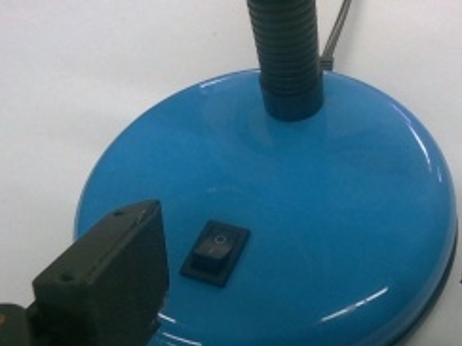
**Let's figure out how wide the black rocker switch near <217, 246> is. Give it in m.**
About 0.013 m.

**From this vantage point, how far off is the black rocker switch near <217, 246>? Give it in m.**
About 0.125 m.

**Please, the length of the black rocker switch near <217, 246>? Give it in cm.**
About 1.9 cm.

